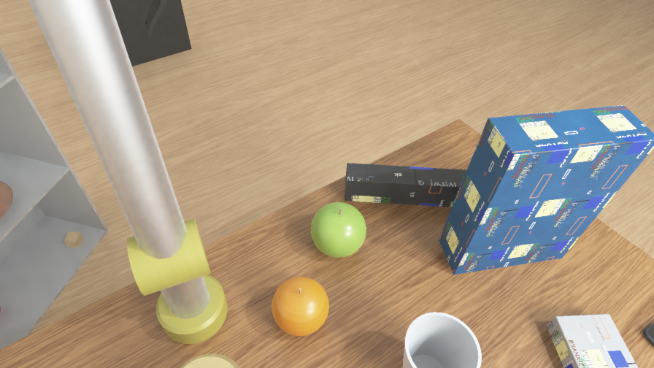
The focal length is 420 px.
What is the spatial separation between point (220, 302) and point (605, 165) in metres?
0.443

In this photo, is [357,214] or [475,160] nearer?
[475,160]

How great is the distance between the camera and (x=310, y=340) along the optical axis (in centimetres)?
49.3

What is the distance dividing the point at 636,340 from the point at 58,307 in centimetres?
140.5

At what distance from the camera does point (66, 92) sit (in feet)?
6.417

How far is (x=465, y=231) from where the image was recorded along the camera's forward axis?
20.17 inches

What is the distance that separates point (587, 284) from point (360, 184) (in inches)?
12.92

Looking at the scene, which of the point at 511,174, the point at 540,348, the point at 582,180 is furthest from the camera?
the point at 540,348

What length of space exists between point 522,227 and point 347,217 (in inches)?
8.20

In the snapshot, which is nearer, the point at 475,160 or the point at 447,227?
the point at 475,160

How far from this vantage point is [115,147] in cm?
31.1

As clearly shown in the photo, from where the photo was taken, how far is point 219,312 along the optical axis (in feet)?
1.573

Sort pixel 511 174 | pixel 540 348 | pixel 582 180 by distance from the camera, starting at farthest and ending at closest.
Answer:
pixel 540 348, pixel 582 180, pixel 511 174

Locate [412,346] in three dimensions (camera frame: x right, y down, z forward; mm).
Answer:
(93, 177, 458)

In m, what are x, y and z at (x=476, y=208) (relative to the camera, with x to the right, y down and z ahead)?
(0.170, 0.028, 0.478)

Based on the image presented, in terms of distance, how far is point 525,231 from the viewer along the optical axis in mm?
508

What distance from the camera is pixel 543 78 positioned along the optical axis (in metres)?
2.180

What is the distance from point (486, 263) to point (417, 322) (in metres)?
0.173

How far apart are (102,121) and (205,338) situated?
0.290 metres

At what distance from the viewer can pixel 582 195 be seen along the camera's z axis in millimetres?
471

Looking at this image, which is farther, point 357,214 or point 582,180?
point 357,214

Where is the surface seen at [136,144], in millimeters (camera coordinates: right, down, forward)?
(-144, -30, 318)

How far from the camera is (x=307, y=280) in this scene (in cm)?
48.4
